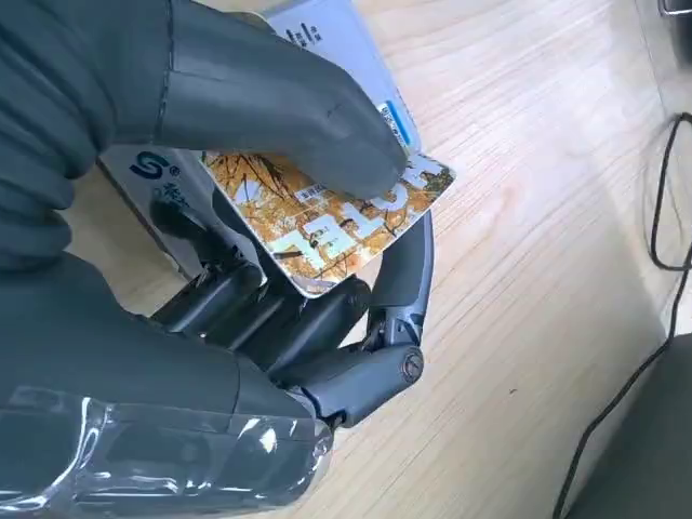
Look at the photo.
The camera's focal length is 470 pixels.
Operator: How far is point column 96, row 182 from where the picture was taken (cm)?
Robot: 17.8 centimeters from the camera.
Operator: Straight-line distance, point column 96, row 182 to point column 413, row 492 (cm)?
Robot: About 21.9 centimeters.
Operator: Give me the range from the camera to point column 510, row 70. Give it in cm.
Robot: Approximately 30.5 centimeters.
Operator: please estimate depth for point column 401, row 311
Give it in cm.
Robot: About 13.4 centimeters from the camera.
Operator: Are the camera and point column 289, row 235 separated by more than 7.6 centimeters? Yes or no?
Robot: Yes.
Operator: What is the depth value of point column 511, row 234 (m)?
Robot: About 0.303 meters.
